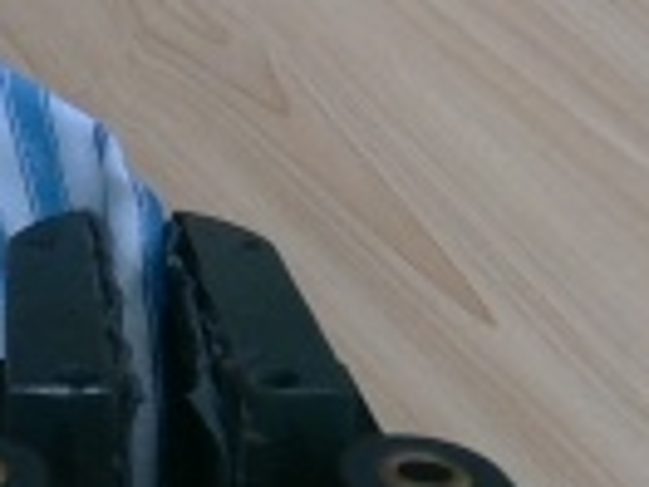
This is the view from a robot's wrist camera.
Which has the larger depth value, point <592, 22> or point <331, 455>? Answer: point <592, 22>
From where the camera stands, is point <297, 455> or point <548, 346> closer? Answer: point <297, 455>
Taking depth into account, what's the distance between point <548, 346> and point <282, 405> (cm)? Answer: 21 centimetres
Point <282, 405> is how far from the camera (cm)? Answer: 7 centimetres
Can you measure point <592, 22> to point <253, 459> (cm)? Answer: 29 centimetres
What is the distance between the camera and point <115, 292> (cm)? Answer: 9 centimetres
